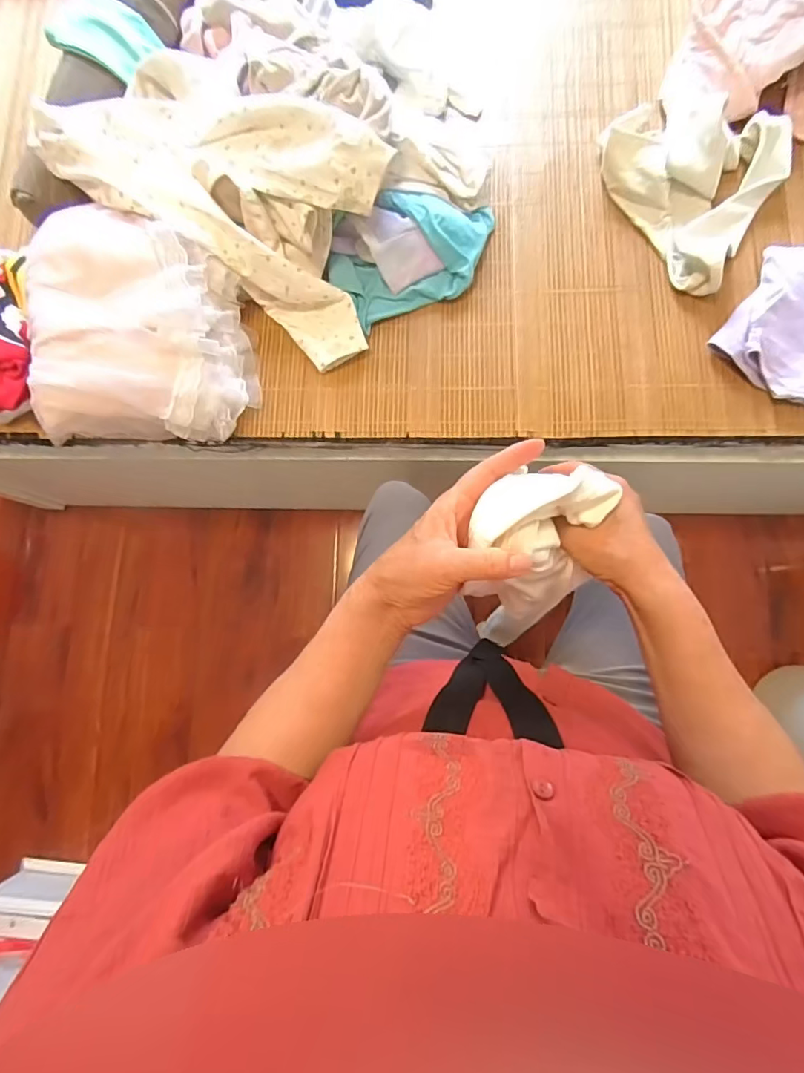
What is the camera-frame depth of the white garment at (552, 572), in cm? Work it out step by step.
Edges: (509, 474), (509, 645)
Actual size across the view ≈ 13.5 cm
Size in the image = 645 − 474 = 171 px
Focal length ≈ 510 px
Distance = focal length × actual size / size in the image = 510 × 13.5 / 171 = 40.3 cm
